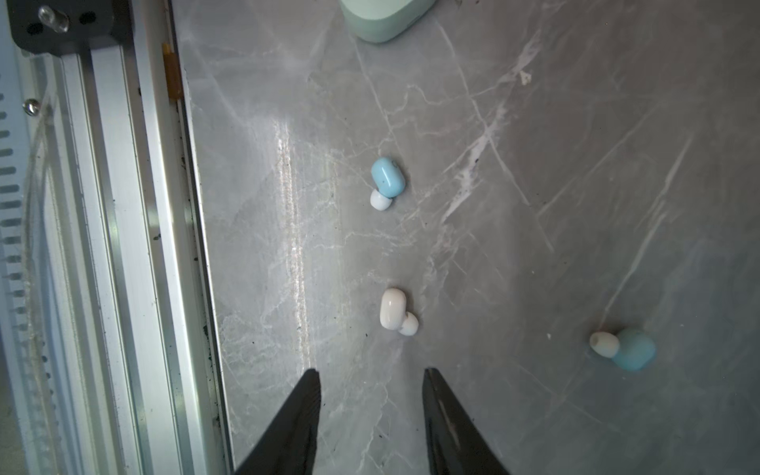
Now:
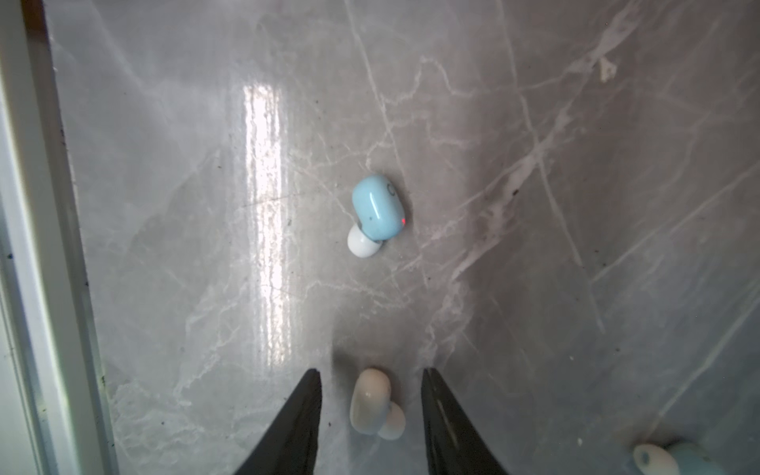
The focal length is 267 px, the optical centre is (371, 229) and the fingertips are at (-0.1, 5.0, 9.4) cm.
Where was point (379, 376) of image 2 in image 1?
[398, 292]
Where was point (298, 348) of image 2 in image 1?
[342, 280]
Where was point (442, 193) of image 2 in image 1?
[428, 166]
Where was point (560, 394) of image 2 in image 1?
[528, 300]
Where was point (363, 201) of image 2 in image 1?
[378, 172]
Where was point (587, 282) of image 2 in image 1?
[535, 216]
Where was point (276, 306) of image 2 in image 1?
[326, 251]
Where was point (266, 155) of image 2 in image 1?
[316, 154]
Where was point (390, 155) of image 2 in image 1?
[393, 145]
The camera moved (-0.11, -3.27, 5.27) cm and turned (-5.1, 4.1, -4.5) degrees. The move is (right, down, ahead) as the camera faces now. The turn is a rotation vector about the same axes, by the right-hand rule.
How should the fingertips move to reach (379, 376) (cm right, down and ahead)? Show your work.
Same point in image 1: (398, 292)
Lens distortion: small
Without the rotation = (398, 292) rotated by (5.1, -4.1, 4.5) degrees = (375, 268)
Parallax in y = 268 - 376 = -108 px
Pixels from centre = 268 - 229 = 39 px
Depth = (focal length * move down - pixels from centre * move ahead) / parallax = (267 * (-3.27) - 39 * 5.27) / (-108) = (-873.09 - 205.53) / (-108) = -1078.62 / (-108) = 10.0 cm
Right of the camera ~ 0.3 cm
Down from the camera ~ 5.2 cm
From the fingertips = (right, down, depth) - fingertips = (0.3, 5.2, 10.0) - (-0.1, 5.0, 9.4) = (0.4, 0.2, 0.6) cm
Between the fingers? yes
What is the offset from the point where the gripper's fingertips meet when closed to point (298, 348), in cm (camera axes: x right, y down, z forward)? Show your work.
Same point in image 1: (342, 280)
Lens distortion: small
Without the rotation = (342, 280) rotated by (5.1, -4.1, 4.5) degrees = (320, 253)
Parallax in y = 253 - 348 = -95 px
Pixels from centre = 253 - 229 = 24 px
Depth = (focal length * move down - pixels from centre * move ahead) / parallax = (267 * (-3.27) - 24 * 5.27) / (-95) = (-873.09 - 126.48) / (-95) = -999.57 / (-95) = 10.5 cm
Right of the camera ~ -2.9 cm
Down from the camera ~ 4.4 cm
From the fingertips = (right, down, depth) - fingertips = (-2.9, 4.4, 10.5) - (-0.1, 5.0, 9.4) = (-2.8, -0.6, 1.1) cm
Between the fingers? maybe
